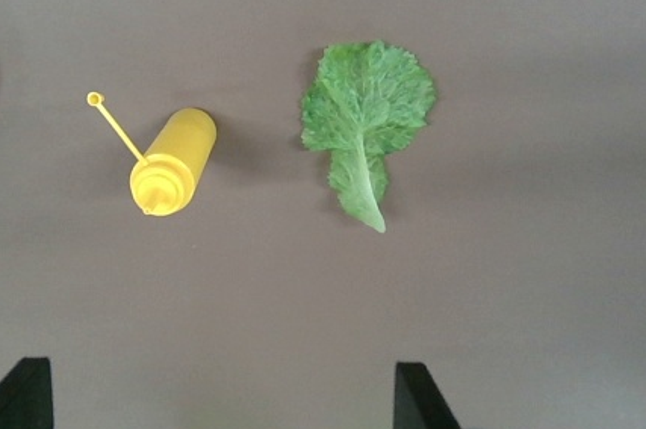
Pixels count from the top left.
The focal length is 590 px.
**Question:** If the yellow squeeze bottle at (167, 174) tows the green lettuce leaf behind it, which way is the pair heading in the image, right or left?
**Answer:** Left.

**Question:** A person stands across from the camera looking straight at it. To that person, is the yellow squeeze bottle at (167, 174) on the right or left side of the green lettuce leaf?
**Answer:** Right.

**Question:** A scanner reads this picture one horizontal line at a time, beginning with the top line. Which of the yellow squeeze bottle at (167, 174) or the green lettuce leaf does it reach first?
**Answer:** The green lettuce leaf.

